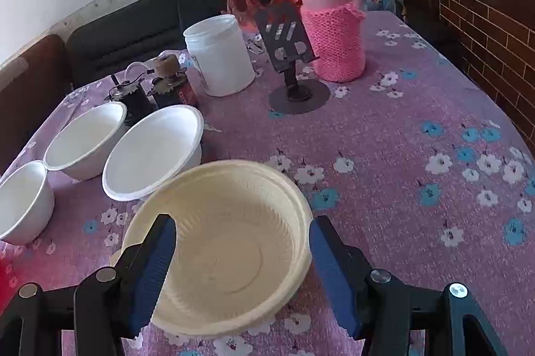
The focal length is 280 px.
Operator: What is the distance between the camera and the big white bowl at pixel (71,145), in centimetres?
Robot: Looks like 39.4 cm.
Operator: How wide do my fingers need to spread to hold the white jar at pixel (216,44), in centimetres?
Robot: Close to 7.9 cm.
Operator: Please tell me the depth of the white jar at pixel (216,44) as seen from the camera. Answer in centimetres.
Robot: Around 37.2 cm.
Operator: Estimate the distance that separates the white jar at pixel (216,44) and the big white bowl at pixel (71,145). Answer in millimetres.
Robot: Straight line: 278 mm.
